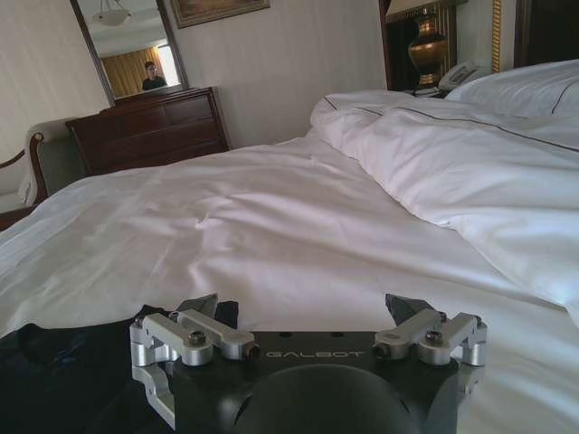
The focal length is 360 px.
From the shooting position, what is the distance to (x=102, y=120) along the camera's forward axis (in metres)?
2.72

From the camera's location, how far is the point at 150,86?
307.9 centimetres

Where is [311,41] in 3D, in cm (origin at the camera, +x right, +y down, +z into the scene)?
(22.6, -158.2, 312.0)

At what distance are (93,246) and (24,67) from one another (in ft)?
10.28

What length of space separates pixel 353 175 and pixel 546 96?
72.2 cm

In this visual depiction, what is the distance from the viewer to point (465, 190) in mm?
429

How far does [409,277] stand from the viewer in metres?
0.41

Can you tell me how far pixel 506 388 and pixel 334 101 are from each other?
3.853 feet

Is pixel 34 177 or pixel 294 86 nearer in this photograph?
pixel 34 177

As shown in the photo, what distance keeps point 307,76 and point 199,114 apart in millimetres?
1087

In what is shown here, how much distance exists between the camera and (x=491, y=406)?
24.6cm

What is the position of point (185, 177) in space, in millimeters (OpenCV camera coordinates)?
(-316, -132, 1117)

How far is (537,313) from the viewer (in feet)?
1.06

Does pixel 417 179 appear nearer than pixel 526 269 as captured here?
No

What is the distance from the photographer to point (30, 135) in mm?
2472

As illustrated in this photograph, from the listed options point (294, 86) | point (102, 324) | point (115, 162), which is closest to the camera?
point (102, 324)

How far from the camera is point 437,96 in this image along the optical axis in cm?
175.1

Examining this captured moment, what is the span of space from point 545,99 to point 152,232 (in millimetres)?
1171

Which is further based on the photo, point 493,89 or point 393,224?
point 493,89

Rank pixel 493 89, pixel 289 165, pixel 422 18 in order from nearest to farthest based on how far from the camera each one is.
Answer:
pixel 289 165
pixel 493 89
pixel 422 18

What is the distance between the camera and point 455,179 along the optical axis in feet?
1.48

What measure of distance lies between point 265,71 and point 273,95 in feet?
0.70

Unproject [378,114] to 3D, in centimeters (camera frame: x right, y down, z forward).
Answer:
(23.6, -26.9, 90.4)
